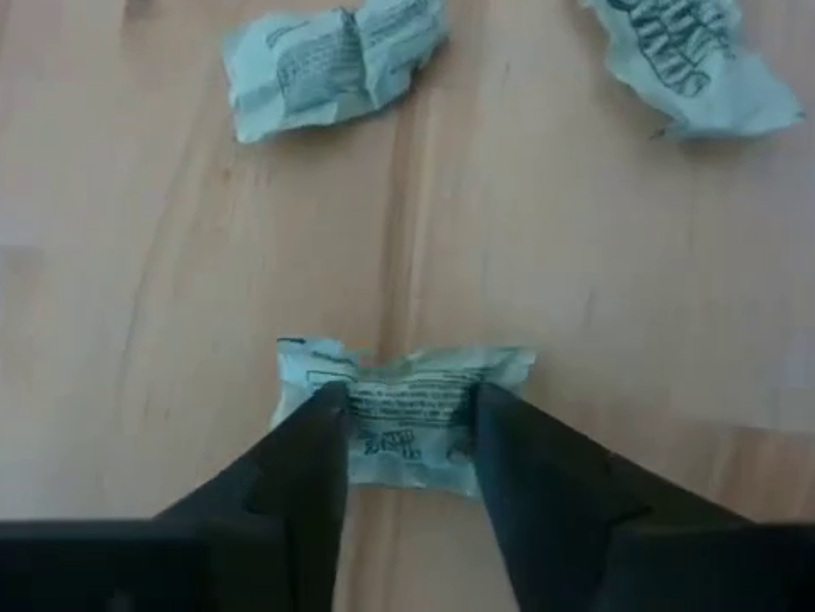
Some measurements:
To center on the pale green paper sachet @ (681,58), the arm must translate right.
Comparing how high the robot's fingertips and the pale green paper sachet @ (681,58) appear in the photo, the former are lower.
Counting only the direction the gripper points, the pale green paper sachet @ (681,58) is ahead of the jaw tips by 24 millimeters.
